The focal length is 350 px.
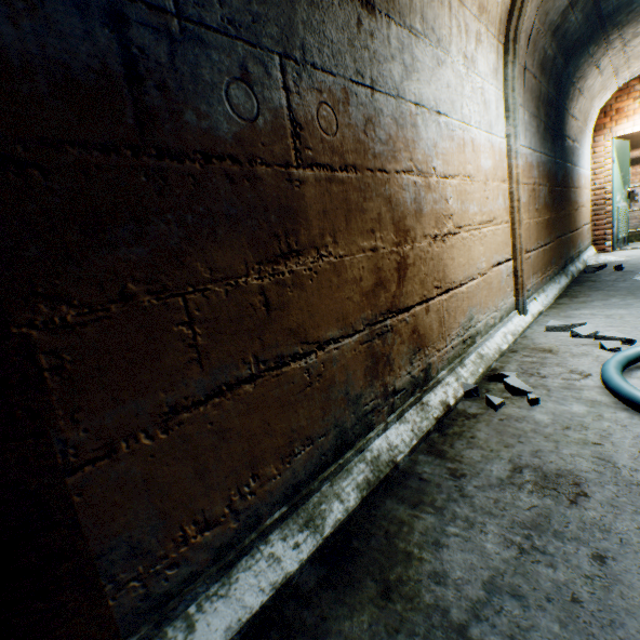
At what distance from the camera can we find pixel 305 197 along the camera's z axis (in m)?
1.20

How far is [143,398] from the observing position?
32.7 inches

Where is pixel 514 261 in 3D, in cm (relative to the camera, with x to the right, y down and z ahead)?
(169, -51, 297)

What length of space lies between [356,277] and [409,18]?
1347 mm

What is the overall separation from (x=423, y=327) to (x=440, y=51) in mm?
1547

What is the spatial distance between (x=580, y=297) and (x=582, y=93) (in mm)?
3481

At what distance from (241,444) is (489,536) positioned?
841 millimetres

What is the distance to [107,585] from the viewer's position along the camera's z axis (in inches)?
30.9

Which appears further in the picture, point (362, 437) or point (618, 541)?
point (362, 437)

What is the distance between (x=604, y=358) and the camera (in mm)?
2197

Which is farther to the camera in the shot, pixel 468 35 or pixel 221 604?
pixel 468 35

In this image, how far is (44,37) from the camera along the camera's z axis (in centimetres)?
69

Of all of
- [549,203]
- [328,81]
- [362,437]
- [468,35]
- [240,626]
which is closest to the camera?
[240,626]

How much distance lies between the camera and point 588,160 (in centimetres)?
647

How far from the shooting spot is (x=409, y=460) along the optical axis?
5.06 ft

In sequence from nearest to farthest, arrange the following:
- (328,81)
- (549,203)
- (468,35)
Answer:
(328,81), (468,35), (549,203)

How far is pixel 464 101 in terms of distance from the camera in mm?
2171

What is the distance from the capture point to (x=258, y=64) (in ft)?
3.44

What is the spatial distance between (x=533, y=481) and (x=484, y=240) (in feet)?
5.67

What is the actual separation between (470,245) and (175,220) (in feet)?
6.51

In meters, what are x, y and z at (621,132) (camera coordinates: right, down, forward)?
(5.53, -3.44, 6.22)

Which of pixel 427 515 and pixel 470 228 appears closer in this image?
pixel 427 515

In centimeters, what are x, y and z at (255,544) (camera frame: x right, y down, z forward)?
(-19, 68, 105)
